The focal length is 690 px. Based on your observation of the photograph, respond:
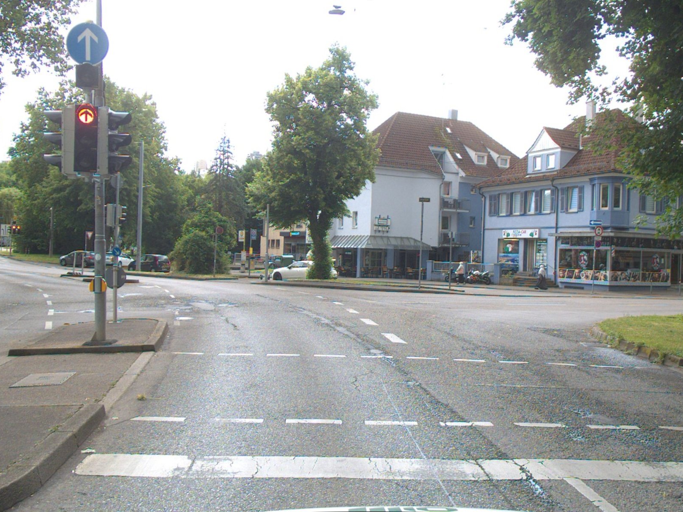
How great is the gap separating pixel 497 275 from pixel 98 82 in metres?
41.3

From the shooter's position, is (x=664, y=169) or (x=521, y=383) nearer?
(x=521, y=383)

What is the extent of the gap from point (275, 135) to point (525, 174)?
21.9 m

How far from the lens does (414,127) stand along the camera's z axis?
207 ft

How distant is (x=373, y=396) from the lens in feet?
24.7

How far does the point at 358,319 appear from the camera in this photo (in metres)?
16.5

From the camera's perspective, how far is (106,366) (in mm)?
8983

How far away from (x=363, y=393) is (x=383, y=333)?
5.86 m

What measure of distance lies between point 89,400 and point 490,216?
162ft

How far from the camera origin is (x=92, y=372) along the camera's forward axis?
856 cm

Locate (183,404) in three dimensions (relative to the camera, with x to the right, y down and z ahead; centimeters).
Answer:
(-156, 140, 687)

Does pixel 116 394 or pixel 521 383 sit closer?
pixel 116 394

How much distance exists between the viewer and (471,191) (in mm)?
61206

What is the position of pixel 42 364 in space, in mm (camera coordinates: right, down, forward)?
(-3988, 1379, 9382)

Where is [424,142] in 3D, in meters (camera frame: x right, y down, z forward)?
(7.42, -9.66, 61.33)

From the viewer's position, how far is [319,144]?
109 ft

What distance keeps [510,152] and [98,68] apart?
5972 cm

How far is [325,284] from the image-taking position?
33898 millimetres

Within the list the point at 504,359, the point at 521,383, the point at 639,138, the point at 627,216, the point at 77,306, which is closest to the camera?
the point at 521,383

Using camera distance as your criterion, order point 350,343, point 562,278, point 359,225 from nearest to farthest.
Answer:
point 350,343, point 562,278, point 359,225

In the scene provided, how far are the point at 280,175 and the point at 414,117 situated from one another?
31.3 m

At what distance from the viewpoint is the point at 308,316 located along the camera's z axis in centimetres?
1679

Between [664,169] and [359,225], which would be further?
[359,225]
